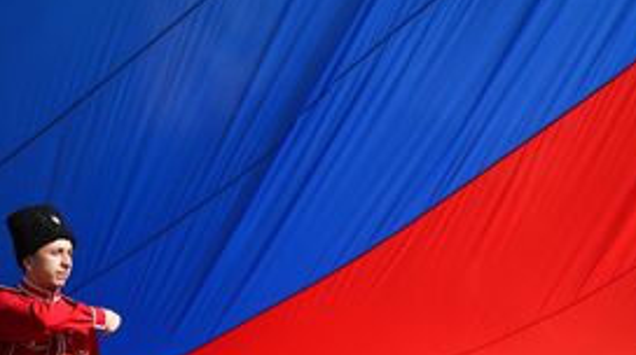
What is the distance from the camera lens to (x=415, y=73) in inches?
257

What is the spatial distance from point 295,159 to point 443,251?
2.79ft

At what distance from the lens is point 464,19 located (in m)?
6.30

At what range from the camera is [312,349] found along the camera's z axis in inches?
312

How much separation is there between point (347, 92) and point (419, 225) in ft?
2.56

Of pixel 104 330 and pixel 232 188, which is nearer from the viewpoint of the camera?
pixel 104 330

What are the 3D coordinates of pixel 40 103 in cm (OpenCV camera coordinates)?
(-138, -37, 735)

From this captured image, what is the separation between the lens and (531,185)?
6565mm

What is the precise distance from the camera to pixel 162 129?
278 inches

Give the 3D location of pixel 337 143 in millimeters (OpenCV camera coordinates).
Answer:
(97, -161, 6824)

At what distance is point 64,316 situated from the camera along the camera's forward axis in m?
5.22

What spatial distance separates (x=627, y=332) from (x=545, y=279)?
608 mm

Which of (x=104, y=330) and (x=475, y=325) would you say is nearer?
(x=104, y=330)

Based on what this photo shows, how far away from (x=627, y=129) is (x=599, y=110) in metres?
0.15

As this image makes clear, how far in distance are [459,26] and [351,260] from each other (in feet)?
4.91

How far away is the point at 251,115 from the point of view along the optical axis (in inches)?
270

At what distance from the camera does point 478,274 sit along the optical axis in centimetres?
704

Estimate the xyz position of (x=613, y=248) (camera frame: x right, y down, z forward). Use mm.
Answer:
(1405, 336, 6644)

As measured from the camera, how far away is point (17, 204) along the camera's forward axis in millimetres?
7643

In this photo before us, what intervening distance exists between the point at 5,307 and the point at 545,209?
103 inches

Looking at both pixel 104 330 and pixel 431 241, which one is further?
pixel 431 241
